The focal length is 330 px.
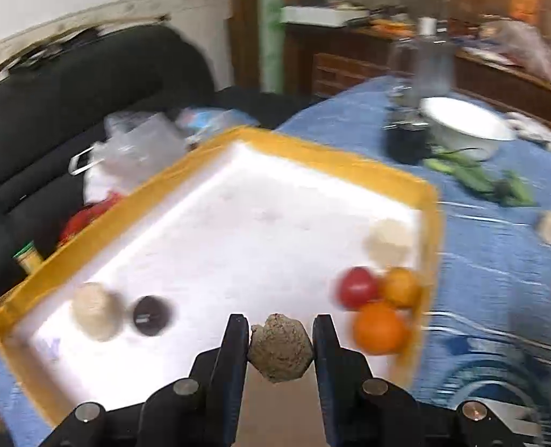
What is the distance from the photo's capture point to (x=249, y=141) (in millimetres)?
342

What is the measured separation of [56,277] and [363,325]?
0.666 feet

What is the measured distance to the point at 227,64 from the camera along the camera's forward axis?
4.592 ft

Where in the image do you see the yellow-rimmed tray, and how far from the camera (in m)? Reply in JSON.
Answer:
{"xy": [431, 218], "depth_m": 0.247}

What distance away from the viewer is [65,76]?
2.261 ft

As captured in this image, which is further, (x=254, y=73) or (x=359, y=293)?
(x=254, y=73)

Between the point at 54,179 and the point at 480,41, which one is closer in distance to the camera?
the point at 54,179

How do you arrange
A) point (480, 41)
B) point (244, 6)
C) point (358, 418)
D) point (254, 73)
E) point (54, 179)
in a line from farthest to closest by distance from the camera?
point (254, 73) → point (244, 6) → point (480, 41) → point (54, 179) → point (358, 418)

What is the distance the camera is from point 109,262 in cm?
23.3

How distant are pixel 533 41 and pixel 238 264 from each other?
3.262ft

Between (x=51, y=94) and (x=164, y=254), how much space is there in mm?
739

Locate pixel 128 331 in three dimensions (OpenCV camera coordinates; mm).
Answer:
(-96, 70, 193)

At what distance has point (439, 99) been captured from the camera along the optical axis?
438 mm

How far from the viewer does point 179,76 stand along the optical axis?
98.9 centimetres

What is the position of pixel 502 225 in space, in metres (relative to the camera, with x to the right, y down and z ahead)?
(0.236, 0.000, 0.287)

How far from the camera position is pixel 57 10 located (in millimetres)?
707

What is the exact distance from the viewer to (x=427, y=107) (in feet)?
1.348

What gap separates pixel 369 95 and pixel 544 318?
1.499 feet
